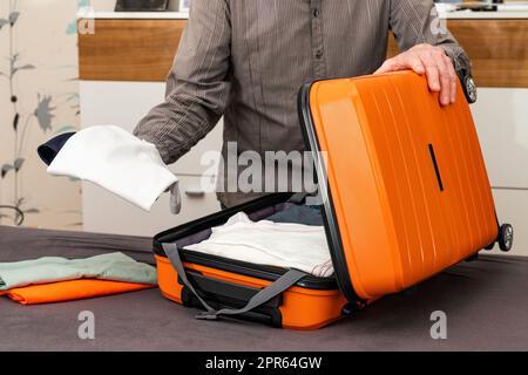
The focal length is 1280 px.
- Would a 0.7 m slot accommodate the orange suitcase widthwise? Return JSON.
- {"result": true}
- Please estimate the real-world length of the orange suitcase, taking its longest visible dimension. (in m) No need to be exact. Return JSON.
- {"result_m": 0.6}
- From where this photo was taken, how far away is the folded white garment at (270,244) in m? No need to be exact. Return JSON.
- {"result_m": 2.6}
